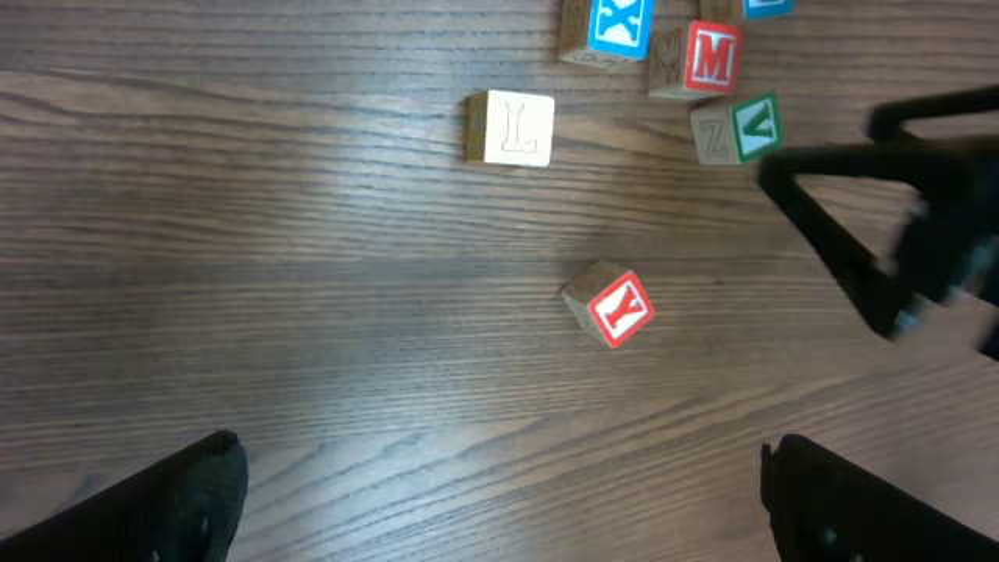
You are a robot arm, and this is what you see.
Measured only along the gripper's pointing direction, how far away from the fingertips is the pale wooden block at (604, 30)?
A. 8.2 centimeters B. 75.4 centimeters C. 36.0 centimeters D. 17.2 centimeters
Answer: D
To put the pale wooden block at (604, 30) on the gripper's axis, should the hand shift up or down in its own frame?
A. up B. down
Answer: A
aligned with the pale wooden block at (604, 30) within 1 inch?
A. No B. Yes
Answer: A
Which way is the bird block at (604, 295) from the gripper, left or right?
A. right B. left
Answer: A
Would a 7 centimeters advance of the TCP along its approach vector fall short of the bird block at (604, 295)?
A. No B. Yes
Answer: B
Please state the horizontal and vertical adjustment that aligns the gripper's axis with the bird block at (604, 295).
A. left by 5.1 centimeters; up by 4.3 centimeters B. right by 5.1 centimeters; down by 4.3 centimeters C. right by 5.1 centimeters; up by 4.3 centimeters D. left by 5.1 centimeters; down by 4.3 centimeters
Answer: B
